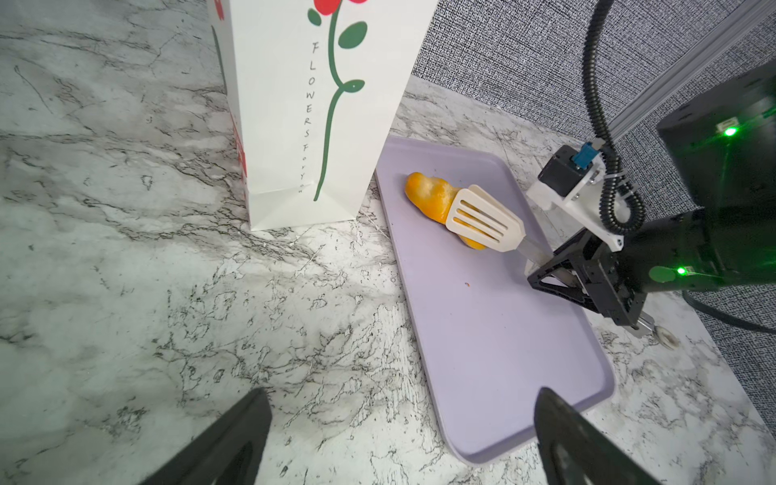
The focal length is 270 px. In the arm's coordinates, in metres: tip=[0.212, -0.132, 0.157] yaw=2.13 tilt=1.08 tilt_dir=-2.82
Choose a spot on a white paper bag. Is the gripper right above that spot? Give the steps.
White paper bag: at (302, 105)
Spot straight below the gripper: (319, 420)
Offset right in the picture ≈ -0.058 m
Offset up in the picture ≈ 0.166 m
Picture right, in the arm's axes = (cos(yaw), sin(yaw)) = (cos(2.13), sin(2.13)) = (-0.531, 0.848)
Picture up, in the arm's axes = (-sin(yaw), cos(yaw)) = (-0.848, -0.531)
Move = offset right · picture right + offset up · picture up = -0.058 · (-0.531, 0.848) + 0.166 · (-0.848, -0.531) = (-0.110, -0.137) m
Target = tip + move = (0.212, -0.132) + (-0.110, -0.137) = (0.102, -0.269) m
Distance to move = √((-0.110)² + (-0.137)²) = 0.176 m
Lined up (within 0.02 m)? 0.176 ≥ 0.02, so no
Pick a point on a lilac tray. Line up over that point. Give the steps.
Lilac tray: at (503, 357)
Spot straight below the gripper: (319, 420)
Offset right in the picture ≈ 0.195 m
Offset up in the picture ≈ 0.059 m
Picture right, in the arm's axes = (cos(yaw), sin(yaw)) = (cos(2.13), sin(2.13)) = (-0.531, 0.848)
Picture up, in the arm's axes = (-sin(yaw), cos(yaw)) = (-0.848, -0.531)
Move = offset right · picture right + offset up · picture up = 0.195 · (-0.531, 0.848) + 0.059 · (-0.848, -0.531) = (-0.154, 0.134) m
Target = tip + move = (0.212, -0.132) + (-0.154, 0.134) = (0.058, 0.002) m
Distance to move = √((-0.154)² + 0.134²) = 0.204 m
Lined up before the move (within 0.02 m)? 0.204 ≥ 0.02, so no
